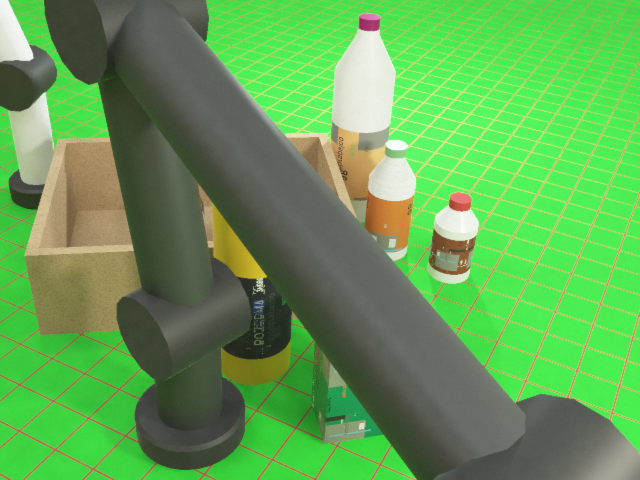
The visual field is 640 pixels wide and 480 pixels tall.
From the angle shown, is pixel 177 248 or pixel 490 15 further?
pixel 490 15

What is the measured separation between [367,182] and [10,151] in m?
0.64

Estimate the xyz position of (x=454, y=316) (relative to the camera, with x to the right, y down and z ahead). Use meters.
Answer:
(0.179, 0.102, 1.019)

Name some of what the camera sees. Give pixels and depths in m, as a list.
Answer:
- bottle (362, 109): 1.095 m

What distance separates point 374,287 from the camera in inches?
17.02

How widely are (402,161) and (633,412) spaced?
1.407ft

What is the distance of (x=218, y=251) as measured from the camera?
2.666 ft

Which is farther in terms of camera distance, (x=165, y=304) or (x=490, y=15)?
(x=490, y=15)

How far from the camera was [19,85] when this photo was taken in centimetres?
107.7

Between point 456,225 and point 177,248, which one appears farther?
point 456,225

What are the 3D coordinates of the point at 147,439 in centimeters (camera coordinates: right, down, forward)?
(-17.5, 20.3, 78.1)

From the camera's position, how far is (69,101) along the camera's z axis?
1524 mm

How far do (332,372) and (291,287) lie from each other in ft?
1.08

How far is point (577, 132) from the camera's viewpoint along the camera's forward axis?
151.7 cm

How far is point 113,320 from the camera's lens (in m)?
0.95

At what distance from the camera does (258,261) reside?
1.592 ft

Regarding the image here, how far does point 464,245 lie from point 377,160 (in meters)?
0.20

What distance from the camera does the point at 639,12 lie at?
2217 millimetres
